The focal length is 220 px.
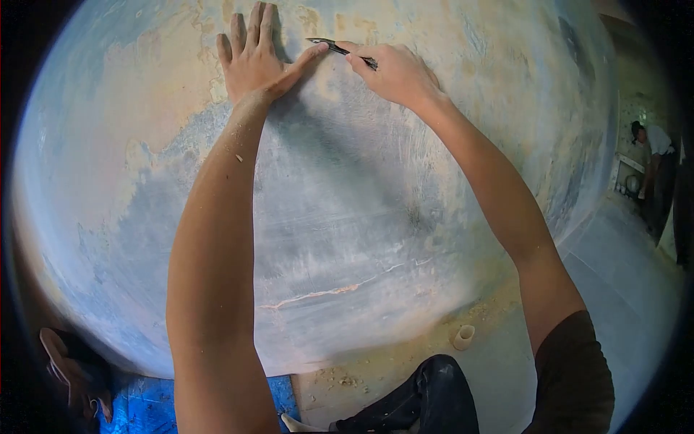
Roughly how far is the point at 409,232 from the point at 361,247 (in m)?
0.11

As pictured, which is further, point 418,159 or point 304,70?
point 418,159

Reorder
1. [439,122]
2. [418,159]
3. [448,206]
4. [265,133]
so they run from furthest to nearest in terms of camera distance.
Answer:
1. [448,206]
2. [418,159]
3. [265,133]
4. [439,122]

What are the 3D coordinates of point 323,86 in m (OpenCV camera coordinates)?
(-0.044, -0.196, 0.297)

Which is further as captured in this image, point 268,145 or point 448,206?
point 448,206

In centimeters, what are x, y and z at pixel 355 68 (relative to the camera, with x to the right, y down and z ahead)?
(0.5, -19.7, 25.2)

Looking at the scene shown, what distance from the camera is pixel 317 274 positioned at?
0.46 m

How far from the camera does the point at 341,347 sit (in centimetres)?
63.2

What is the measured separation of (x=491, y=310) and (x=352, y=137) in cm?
92.5

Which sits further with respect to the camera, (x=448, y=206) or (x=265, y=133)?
(x=448, y=206)

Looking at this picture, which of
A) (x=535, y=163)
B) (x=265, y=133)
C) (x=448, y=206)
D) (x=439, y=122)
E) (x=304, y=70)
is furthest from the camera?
(x=535, y=163)

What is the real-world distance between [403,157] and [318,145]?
154 millimetres

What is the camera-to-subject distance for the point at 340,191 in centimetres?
38.9

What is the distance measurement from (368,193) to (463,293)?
0.58m

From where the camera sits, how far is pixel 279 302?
0.47 meters

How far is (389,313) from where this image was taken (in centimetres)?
60.9

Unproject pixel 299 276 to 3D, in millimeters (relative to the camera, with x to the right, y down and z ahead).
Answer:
(-111, 130, 447)

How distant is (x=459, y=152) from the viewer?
0.24m

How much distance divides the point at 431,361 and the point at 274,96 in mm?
745

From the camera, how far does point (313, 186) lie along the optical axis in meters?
0.37

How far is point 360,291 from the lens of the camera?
52.2cm

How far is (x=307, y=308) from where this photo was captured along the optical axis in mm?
501

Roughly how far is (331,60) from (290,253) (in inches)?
13.81
